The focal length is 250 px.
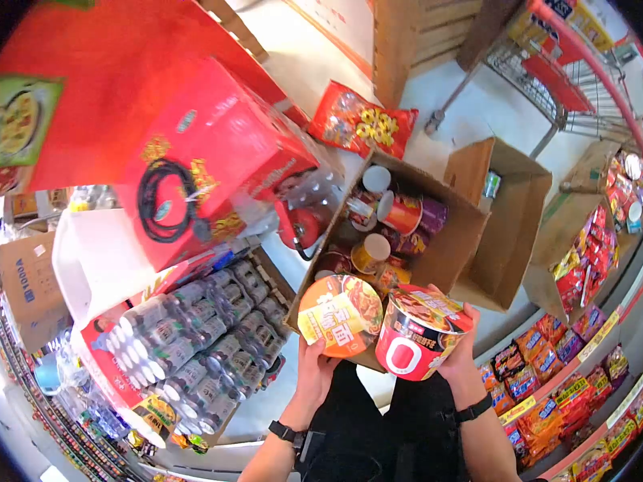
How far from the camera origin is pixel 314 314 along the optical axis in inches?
16.36

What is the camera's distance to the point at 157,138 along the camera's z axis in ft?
1.20

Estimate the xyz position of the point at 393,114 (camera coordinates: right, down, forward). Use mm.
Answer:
(285, -509, 867)

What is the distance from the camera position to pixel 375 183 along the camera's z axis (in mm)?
841

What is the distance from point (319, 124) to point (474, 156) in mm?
588

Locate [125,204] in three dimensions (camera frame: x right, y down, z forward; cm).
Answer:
(-41.4, -7.9, 39.8)

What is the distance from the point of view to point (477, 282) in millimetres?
936

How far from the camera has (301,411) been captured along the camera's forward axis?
0.35 m

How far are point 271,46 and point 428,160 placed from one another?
1071 mm

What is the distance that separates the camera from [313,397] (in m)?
0.37

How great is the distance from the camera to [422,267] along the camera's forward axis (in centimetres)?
82.6

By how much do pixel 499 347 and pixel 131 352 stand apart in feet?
4.88

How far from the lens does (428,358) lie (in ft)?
0.99

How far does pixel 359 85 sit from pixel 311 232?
32.69 inches

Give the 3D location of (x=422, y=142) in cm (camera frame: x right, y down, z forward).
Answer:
(59.5, -58.2, 129.1)

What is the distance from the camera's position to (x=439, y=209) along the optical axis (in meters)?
0.81
